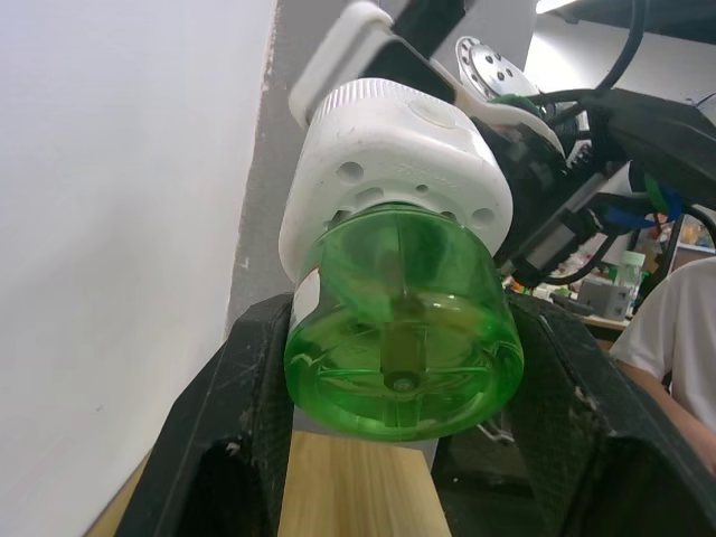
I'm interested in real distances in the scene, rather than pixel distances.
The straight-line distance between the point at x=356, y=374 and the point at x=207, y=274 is 47.8 cm.
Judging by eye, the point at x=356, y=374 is 7.4 cm from the camera.
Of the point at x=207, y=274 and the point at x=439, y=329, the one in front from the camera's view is the point at x=439, y=329.
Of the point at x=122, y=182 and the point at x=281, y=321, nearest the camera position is the point at x=281, y=321.
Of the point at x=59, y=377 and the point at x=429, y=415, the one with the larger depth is the point at x=59, y=377.
